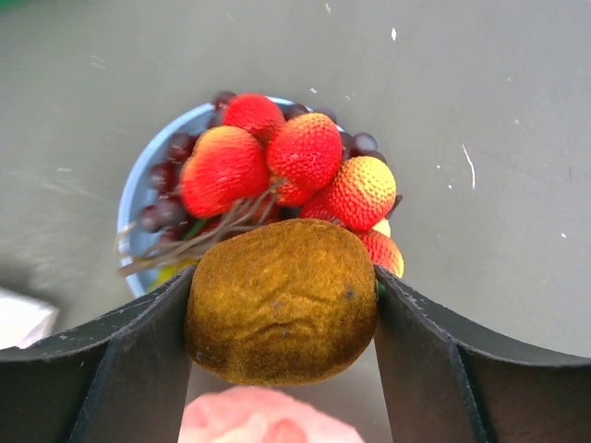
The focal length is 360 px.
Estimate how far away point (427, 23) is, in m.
0.32
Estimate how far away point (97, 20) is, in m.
0.28
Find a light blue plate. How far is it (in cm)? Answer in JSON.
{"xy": [138, 196], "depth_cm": 25.8}
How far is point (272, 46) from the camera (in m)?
0.30
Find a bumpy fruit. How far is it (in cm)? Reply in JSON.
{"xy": [362, 191], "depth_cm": 18.3}
